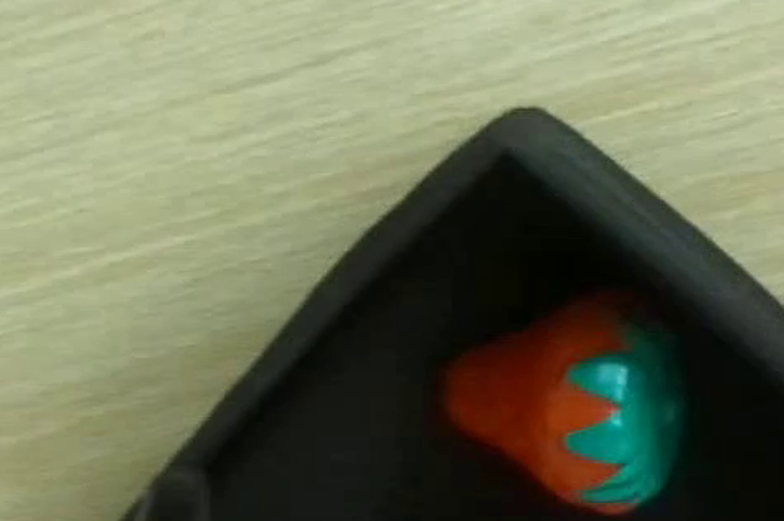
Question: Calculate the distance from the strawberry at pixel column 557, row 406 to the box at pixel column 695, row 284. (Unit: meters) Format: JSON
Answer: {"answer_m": 0.037}

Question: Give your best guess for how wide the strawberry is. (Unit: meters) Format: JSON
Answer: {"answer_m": 0.041}

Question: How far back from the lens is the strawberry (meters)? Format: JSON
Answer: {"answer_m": 0.247}

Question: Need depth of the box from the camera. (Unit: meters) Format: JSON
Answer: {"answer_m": 0.231}

